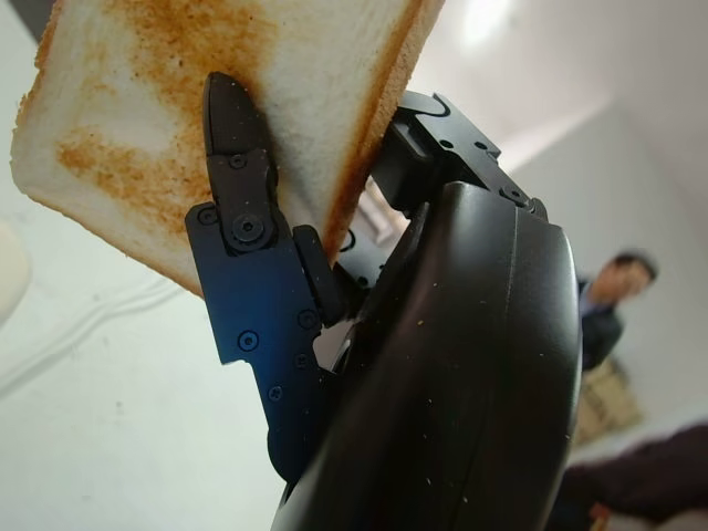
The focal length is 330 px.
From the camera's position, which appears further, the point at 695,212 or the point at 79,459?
the point at 695,212

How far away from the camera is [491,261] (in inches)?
2.60

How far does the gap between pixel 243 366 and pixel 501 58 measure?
11.911 ft

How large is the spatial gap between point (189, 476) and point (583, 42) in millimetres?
3431

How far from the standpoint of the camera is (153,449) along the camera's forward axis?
12.14 inches

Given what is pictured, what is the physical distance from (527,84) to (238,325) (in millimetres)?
3780

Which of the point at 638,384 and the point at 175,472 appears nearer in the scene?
the point at 175,472

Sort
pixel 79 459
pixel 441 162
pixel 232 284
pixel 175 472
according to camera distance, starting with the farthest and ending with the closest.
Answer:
pixel 175 472 → pixel 79 459 → pixel 441 162 → pixel 232 284

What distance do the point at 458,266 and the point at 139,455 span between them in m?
0.356

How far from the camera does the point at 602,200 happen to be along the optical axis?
106.58 inches

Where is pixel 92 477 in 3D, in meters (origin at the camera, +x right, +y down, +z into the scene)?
(-0.198, 0.172, 0.258)

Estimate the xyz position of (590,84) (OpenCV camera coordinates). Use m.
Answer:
(1.988, -1.405, 2.625)

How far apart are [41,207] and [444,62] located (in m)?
3.851

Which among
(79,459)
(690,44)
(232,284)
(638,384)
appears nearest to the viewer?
(232,284)

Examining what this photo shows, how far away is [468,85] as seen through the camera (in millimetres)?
3349

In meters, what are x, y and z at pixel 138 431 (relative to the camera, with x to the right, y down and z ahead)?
(-0.189, 0.160, 0.307)

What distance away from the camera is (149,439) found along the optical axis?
311 millimetres

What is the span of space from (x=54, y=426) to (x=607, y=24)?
11.069 ft

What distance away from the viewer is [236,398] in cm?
42.5

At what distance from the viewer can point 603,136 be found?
2.684 m

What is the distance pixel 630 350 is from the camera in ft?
8.394

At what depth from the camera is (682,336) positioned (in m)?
2.541

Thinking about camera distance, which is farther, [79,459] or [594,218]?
[594,218]
